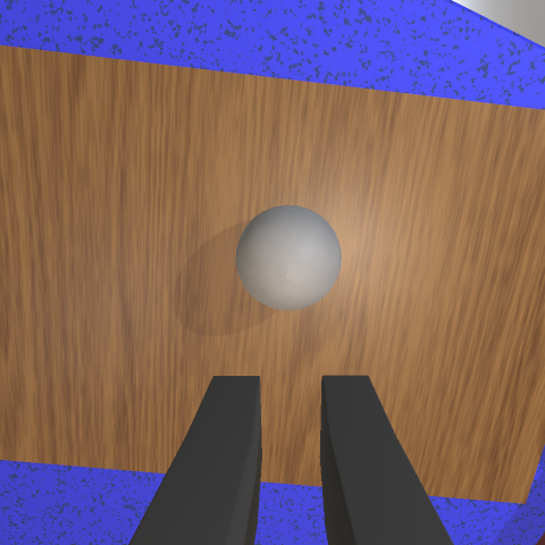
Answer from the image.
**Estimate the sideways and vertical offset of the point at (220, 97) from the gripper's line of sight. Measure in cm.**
3.7 left; 4.7 up

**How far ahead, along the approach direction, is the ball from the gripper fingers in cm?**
15.9

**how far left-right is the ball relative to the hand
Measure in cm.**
0.1 left

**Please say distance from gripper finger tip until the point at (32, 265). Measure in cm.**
26.8

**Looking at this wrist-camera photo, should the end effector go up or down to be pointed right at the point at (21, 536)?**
down

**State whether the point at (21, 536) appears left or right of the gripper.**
left

